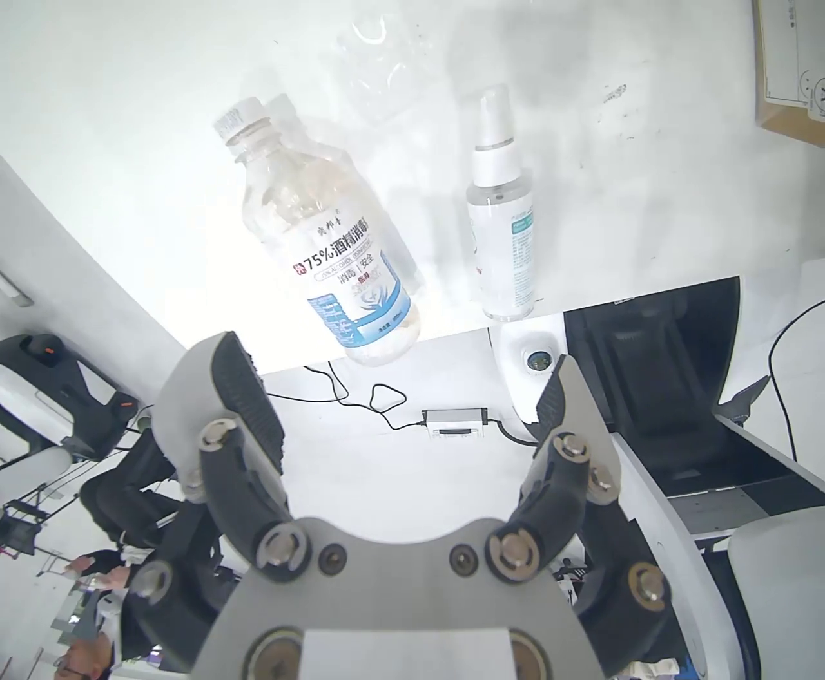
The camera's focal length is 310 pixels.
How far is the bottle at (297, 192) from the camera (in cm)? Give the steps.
Real size ≈ 17.7 cm
Endpoints: (231, 108), (414, 342)
Size in the image = √((414 − 231)² + (342 − 108)²) = 297 px
Distance = focal length × real size ÷ size in the image = 310 × 17.7 ÷ 297 = 18.5 cm
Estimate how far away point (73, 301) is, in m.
1.183
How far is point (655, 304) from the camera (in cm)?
63.8
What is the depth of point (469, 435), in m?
1.425
